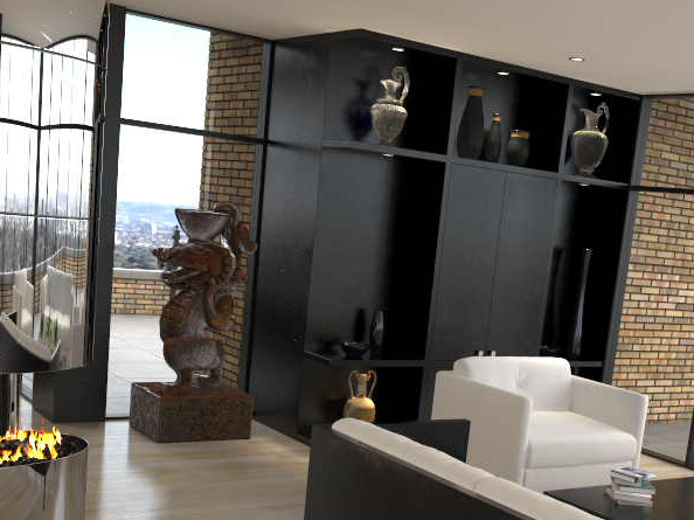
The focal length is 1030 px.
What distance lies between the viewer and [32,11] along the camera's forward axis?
3949mm

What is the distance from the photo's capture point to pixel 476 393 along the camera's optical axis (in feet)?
18.9

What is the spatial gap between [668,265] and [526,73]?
1.82 m

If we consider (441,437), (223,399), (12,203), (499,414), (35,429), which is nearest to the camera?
(12,203)

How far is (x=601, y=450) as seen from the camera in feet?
18.8

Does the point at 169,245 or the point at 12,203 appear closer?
the point at 12,203

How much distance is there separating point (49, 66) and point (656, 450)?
5.51 metres

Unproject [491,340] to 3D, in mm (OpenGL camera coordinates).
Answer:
(1061, -588, -7551)

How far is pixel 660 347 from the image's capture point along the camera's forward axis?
25.5ft

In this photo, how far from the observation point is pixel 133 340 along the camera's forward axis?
24.3 feet

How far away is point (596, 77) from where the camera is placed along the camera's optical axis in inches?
296

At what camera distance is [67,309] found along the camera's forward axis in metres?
4.18

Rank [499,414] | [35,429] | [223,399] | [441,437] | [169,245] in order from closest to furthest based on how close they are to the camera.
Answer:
1. [35,429]
2. [441,437]
3. [499,414]
4. [223,399]
5. [169,245]

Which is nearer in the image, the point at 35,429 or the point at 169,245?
the point at 35,429

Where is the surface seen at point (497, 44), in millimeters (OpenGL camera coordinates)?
(952, 1339, -6692)

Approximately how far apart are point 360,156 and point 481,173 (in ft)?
2.84

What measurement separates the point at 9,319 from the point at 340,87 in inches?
142

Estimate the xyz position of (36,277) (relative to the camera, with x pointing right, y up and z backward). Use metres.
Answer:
(-1.16, -0.08, -4.04)

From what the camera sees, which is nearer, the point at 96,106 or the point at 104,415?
the point at 96,106

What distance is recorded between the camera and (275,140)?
25.0ft

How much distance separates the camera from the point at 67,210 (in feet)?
13.6

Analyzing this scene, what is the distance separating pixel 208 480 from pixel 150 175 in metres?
2.38

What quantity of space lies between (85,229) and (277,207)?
336cm
